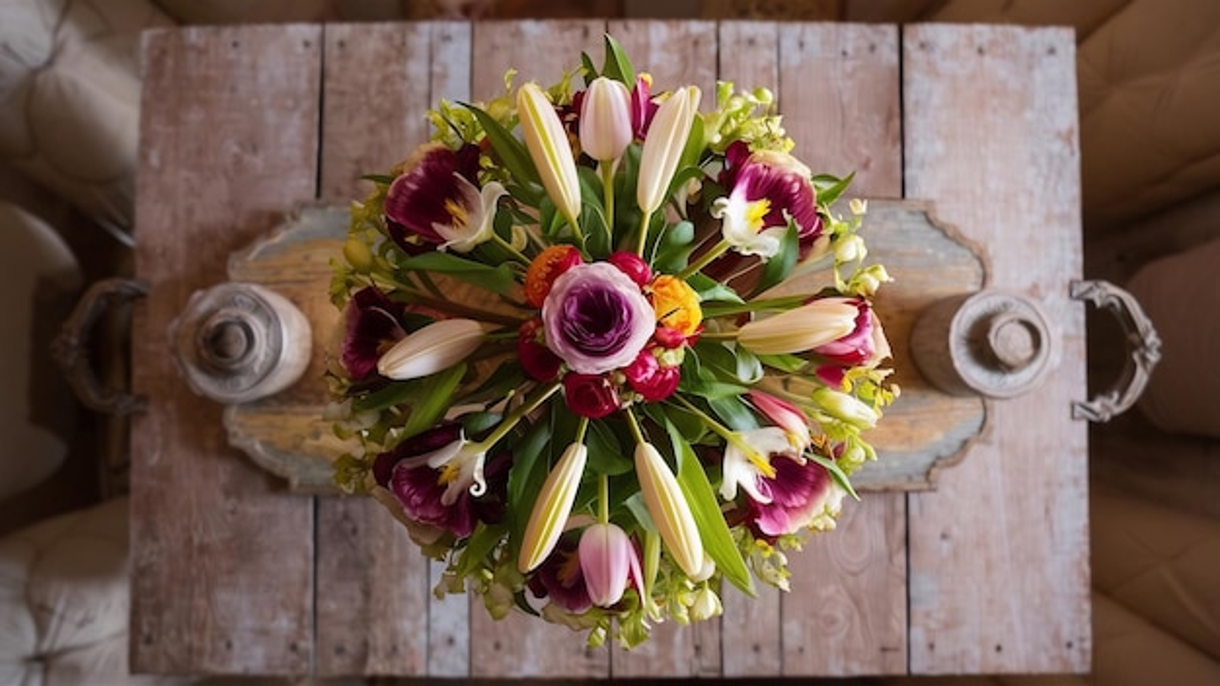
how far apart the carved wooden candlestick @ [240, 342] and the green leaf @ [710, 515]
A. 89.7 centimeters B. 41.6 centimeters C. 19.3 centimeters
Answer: B.
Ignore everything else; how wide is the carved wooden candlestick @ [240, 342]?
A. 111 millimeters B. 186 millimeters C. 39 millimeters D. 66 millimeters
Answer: A.
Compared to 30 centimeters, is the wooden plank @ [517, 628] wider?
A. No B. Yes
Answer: A.
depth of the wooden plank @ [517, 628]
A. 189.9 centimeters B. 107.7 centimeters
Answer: B.
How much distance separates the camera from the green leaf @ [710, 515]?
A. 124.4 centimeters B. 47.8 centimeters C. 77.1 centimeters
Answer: C.
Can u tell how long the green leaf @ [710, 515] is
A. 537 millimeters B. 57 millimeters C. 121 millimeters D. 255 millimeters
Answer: C.
